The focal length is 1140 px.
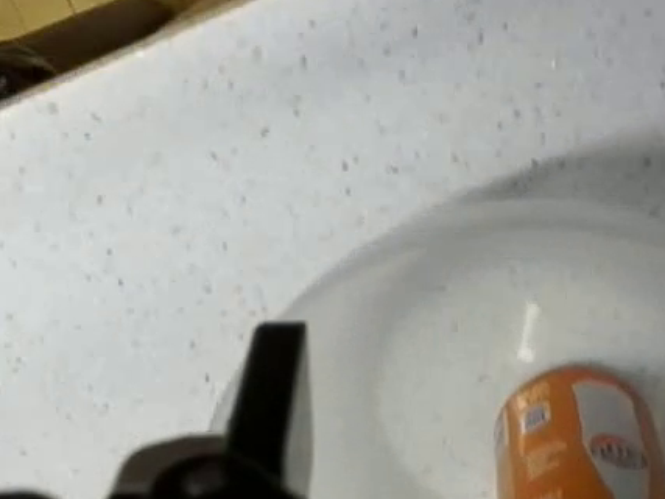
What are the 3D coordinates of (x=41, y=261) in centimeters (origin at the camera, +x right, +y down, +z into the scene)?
(-10.2, 0.4, 40.8)

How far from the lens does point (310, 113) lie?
14.90 inches

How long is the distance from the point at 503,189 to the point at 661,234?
55 millimetres

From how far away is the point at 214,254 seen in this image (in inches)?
15.76

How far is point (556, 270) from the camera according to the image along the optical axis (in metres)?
0.388

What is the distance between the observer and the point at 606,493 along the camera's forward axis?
0.314 meters

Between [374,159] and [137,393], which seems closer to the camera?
[374,159]

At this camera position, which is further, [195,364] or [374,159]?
[195,364]

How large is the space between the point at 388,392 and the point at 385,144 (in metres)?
0.092

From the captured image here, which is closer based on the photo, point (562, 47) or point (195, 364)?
point (562, 47)

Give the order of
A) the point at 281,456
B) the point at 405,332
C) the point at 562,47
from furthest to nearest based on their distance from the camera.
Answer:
1. the point at 405,332
2. the point at 562,47
3. the point at 281,456

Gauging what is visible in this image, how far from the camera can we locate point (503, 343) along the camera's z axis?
39.9 centimetres

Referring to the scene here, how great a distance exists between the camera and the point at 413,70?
370mm

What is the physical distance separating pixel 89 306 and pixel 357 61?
0.431 feet

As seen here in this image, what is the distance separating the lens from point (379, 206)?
38.8 centimetres

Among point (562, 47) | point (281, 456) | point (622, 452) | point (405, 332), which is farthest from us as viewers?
point (405, 332)

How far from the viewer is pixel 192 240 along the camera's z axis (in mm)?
399

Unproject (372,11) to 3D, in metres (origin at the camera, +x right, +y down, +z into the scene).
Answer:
(0.013, -0.076, 0.364)

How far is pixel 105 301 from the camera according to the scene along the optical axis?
411 mm

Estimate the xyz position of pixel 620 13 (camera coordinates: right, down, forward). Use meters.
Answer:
(0.091, -0.075, 0.356)

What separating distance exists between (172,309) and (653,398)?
0.570 feet

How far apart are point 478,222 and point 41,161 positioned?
15.0 cm

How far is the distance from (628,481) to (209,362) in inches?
6.33
